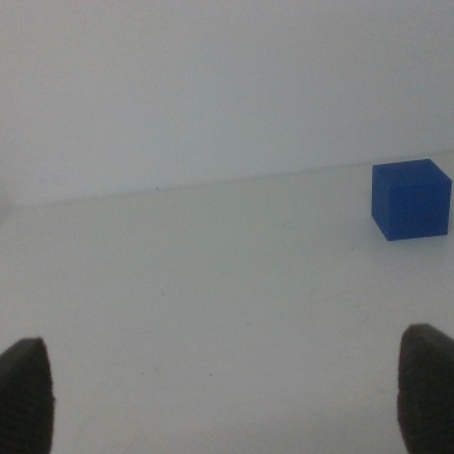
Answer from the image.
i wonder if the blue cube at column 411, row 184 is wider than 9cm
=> no
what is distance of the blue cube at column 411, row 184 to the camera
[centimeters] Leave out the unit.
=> 47.0
